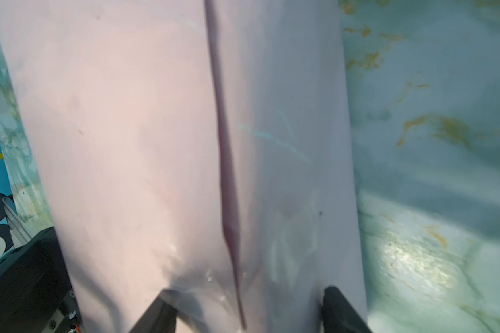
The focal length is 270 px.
tool-frame move to the paper at x=133, y=104 (mm):
left by 29, then up by 66, then forward by 7
